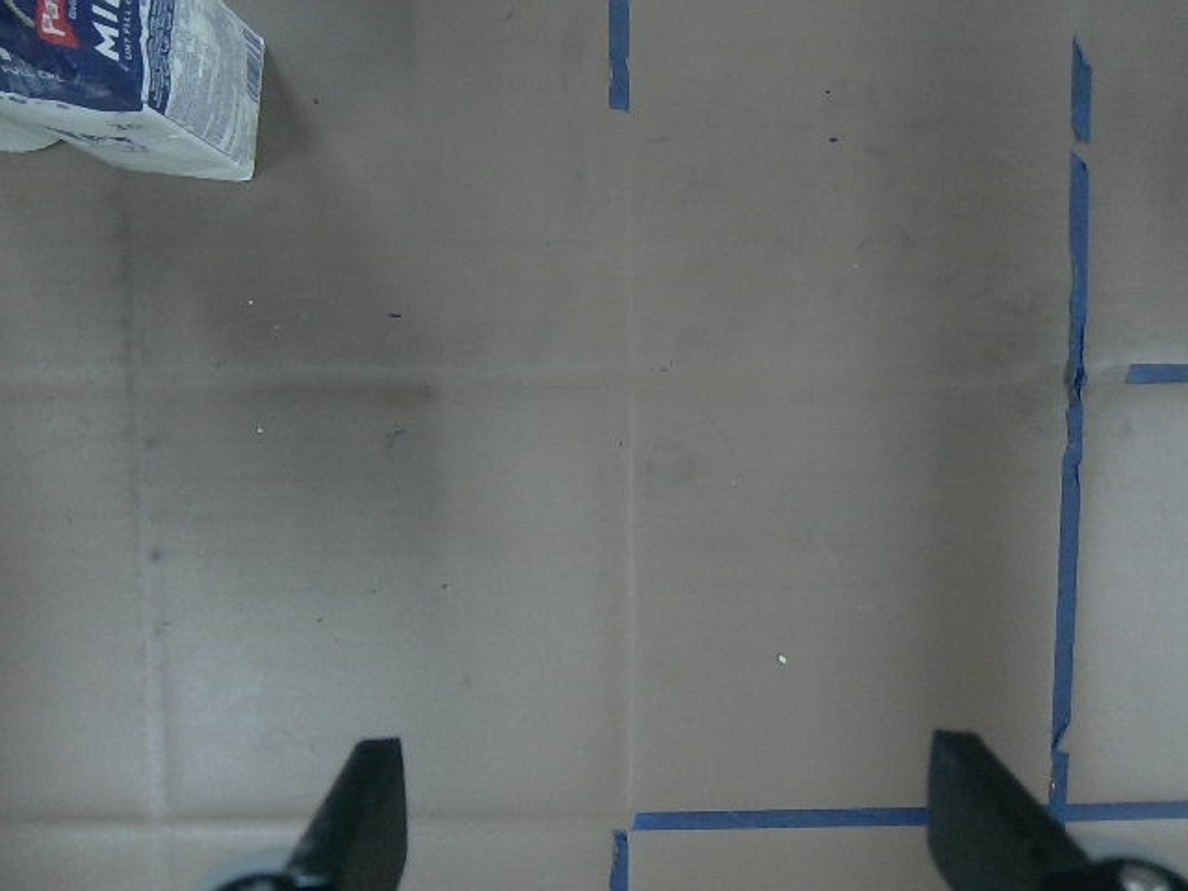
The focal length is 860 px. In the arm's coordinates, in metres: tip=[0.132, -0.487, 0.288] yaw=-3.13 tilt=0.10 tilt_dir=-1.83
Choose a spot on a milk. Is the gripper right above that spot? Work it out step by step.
Milk: at (132, 84)
Spot straight below the gripper: (612, 558)
Error right in the image ≈ -0.176 m
Error up in the image ≈ 0.193 m
Image right, in the arm's axes = (cos(yaw), sin(yaw)) = (cos(-3.13), sin(-3.13)) = (-1.000, -0.012)
Image up, in the arm's axes = (-sin(yaw), cos(yaw)) = (0.012, -1.000)
Move = error right × image right + error up × image up = -0.176 × (-1.000, -0.012) + 0.193 × (0.012, -1.000) = (0.178, -0.191) m
Goal = tip + move = (0.132, -0.487) + (0.178, -0.191) = (0.310, -0.678) m
Length of the move = √(0.178² + (-0.191)²) = 0.261 m
Lined up (within 0.02 m)? 0.261 ≥ 0.02, so no
